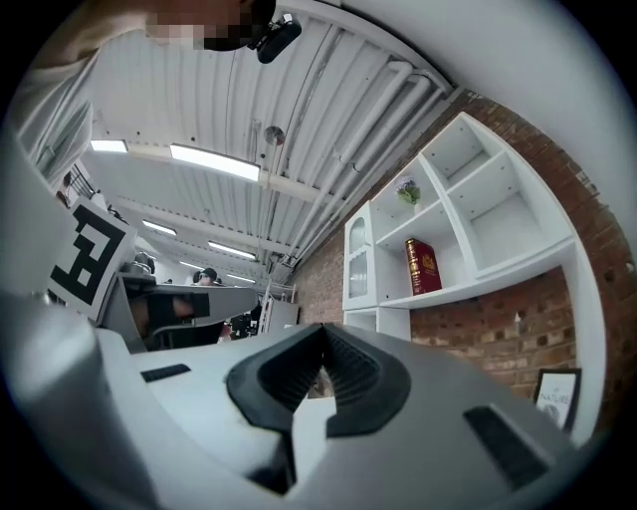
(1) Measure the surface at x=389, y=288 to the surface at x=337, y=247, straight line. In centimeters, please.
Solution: Roughly 133.6 centimeters
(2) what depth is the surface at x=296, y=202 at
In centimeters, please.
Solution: Roughly 240.8 centimeters
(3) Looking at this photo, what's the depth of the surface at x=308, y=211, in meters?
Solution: Roughly 2.552 meters
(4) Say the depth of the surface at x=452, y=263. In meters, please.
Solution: Roughly 0.557 meters
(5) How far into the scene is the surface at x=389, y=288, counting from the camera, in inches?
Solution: Roughly 27.2 inches
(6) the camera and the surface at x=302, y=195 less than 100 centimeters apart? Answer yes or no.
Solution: No
